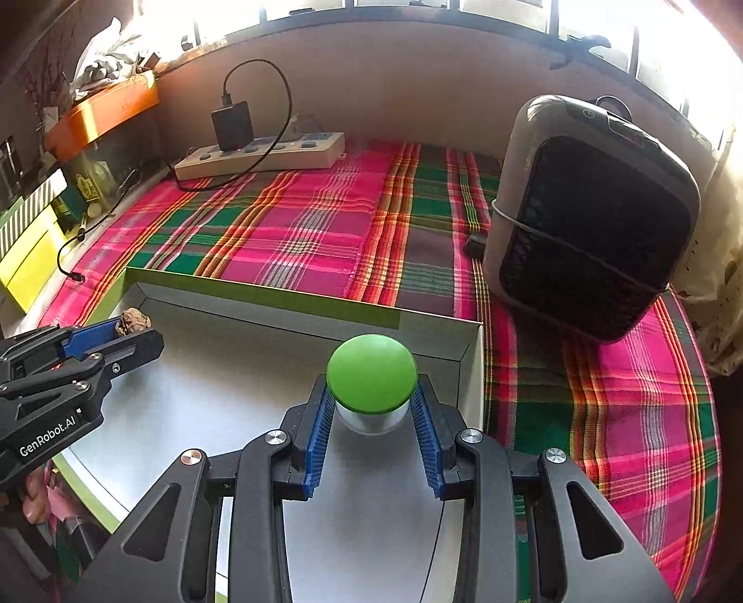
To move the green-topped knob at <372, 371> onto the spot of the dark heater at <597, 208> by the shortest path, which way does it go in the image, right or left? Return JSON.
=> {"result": "right"}
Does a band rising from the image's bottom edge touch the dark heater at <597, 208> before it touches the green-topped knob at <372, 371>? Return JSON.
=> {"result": "no"}
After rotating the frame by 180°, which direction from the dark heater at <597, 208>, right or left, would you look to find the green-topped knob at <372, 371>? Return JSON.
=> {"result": "right"}
